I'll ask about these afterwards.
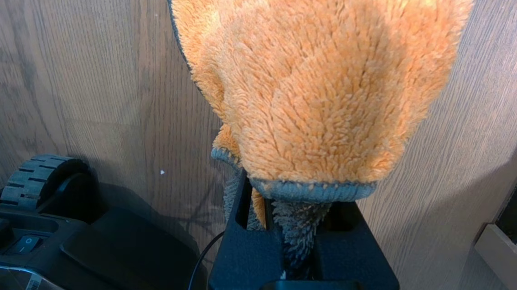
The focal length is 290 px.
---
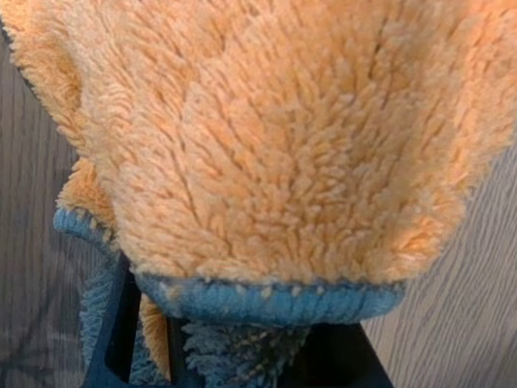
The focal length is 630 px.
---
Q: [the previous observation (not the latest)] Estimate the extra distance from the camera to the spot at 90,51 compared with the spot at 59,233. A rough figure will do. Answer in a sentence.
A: It's 4 inches farther away.
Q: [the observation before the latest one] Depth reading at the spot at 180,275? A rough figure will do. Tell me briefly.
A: Depth: 18 inches.
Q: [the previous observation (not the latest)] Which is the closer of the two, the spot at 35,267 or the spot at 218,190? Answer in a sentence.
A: The closer one is the spot at 35,267.
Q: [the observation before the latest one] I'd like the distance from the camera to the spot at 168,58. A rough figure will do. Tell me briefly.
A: 17 inches.
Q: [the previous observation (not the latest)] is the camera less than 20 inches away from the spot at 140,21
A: Yes.
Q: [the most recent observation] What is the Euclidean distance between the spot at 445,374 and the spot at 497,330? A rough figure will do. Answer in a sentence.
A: I'd say 2 inches.
